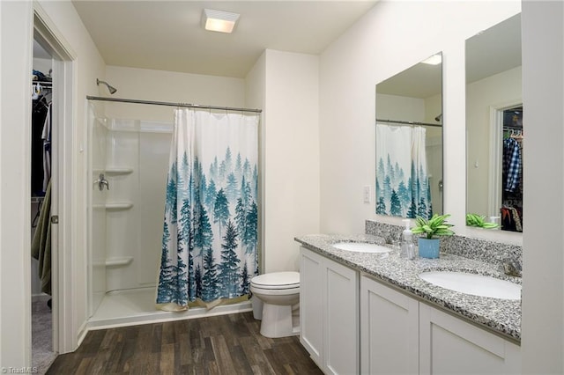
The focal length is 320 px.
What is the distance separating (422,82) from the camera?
1.93 meters

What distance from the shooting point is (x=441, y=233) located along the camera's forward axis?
1642 mm

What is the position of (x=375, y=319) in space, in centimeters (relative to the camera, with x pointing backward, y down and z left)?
(-144, 59, -42)

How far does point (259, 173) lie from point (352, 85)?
1.23 m

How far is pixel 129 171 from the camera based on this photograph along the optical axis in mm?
3559

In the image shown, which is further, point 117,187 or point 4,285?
point 117,187

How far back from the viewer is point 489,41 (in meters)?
1.51

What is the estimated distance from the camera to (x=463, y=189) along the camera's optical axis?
5.49 ft

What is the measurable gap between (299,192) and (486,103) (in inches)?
73.5

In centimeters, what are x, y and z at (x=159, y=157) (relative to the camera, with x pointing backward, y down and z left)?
(-372, -35, 141)

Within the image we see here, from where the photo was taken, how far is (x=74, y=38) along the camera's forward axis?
7.65 ft

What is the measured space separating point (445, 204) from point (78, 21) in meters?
2.85

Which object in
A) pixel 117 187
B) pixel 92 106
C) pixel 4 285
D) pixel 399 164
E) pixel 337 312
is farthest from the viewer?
pixel 117 187

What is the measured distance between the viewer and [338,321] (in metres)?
1.74

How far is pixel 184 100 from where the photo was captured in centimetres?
378

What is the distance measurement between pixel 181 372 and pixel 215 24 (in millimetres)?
2513

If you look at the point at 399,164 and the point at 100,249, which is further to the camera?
the point at 100,249

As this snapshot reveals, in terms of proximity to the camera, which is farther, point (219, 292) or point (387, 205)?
point (219, 292)

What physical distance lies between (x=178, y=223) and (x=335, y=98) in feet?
5.83

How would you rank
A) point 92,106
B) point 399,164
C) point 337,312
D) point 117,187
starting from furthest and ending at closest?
1. point 117,187
2. point 92,106
3. point 399,164
4. point 337,312

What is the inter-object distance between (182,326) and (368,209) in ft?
6.01

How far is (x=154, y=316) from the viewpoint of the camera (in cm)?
284

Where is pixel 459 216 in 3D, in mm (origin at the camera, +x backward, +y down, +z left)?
(-1702, 155, -931)
